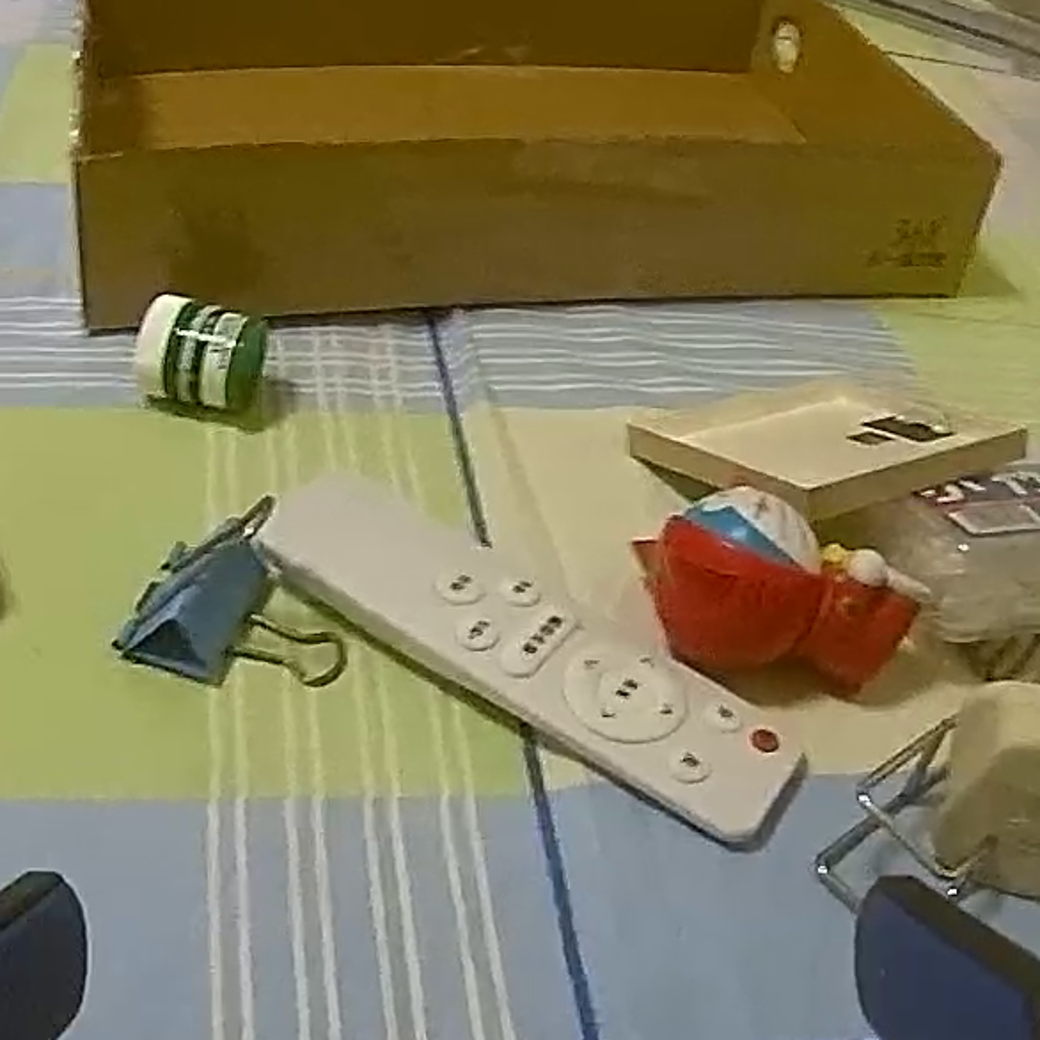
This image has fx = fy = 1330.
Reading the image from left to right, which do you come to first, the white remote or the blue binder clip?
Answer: the blue binder clip
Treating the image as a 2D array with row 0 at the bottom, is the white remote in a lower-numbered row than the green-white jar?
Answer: yes
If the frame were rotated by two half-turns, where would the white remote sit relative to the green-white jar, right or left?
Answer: right
